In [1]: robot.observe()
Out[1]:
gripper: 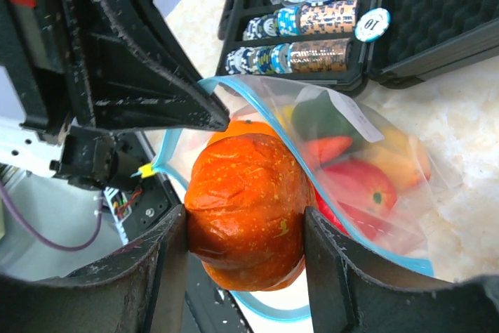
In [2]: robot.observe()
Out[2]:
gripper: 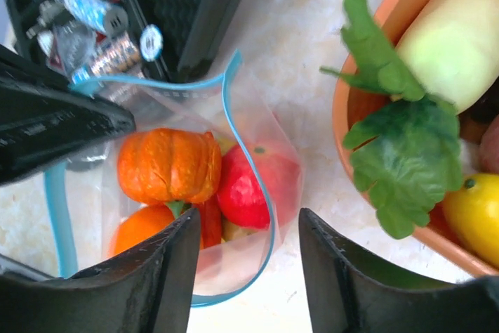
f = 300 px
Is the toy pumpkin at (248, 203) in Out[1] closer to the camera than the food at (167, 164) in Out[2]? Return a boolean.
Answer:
True
